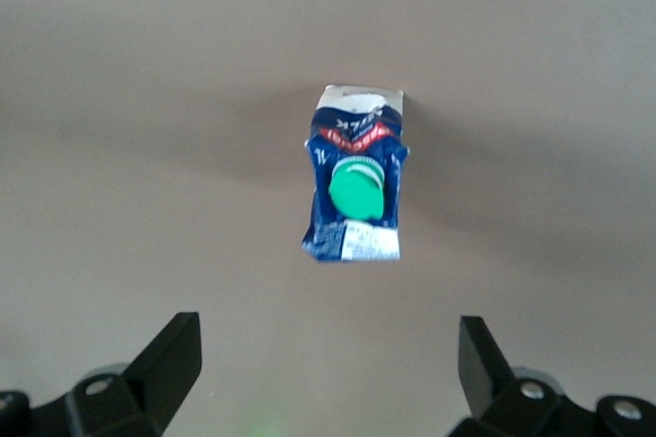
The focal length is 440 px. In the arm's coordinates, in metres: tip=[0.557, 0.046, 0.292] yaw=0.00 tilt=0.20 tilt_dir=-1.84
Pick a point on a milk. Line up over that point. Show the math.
Milk: at (357, 190)
Going straight down, the gripper lands at: (351, 219)
Gap right in the image ~ 0.003 m
Gap up in the image ~ 0.020 m
Image right, in the arm's axes = (cos(yaw), sin(yaw)) = (cos(0.00), sin(0.00)) = (1.000, 0.000)
Image up, in the arm's axes = (-sin(yaw), cos(yaw)) = (0.000, 1.000)
Move = gap right * image right + gap up * image up = 0.003 * (1.000, 0.000) + 0.020 * (0.000, 1.000) = (0.003, 0.020) m
Target = tip + move = (0.557, 0.046) + (0.003, 0.020) = (0.560, 0.066) m
Distance to move = sqrt(0.003**2 + 0.020**2) = 0.02022 m
Lined up before moving (within 0.02 m)? 0.02022 >= 0.02, so no
